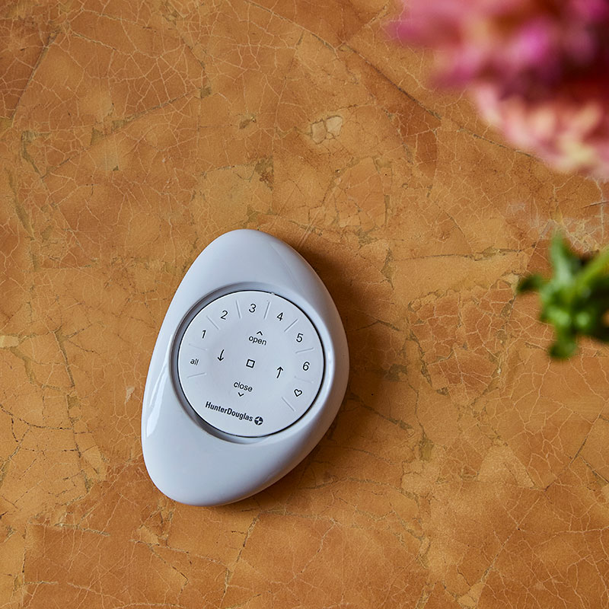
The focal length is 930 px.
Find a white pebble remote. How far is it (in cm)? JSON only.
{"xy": [242, 371], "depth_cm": 36.9}
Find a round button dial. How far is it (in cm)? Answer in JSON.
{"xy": [250, 364], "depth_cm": 36.9}
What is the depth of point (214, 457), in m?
0.367
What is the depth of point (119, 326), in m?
0.397
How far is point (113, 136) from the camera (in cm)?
39.9
